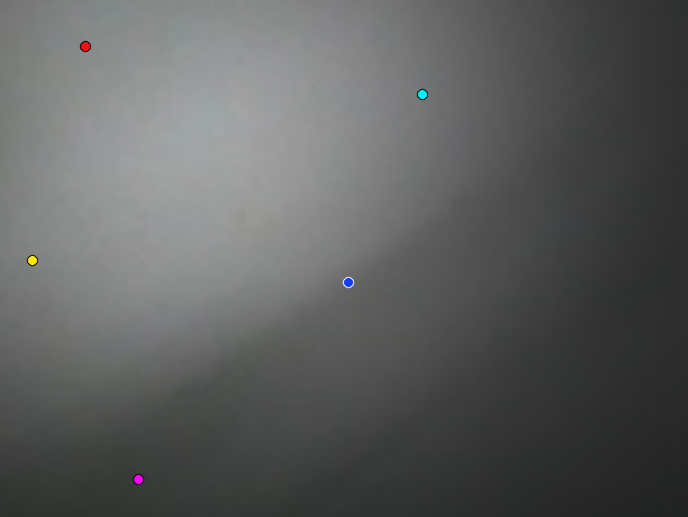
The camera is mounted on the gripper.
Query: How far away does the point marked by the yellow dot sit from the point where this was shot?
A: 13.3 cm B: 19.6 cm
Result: A
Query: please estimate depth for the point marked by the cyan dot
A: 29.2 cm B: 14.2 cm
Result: B
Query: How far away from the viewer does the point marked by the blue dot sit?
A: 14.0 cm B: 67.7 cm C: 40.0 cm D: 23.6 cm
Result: A
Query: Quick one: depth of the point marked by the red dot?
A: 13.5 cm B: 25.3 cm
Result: A
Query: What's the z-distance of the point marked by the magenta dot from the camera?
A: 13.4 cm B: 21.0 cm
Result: A
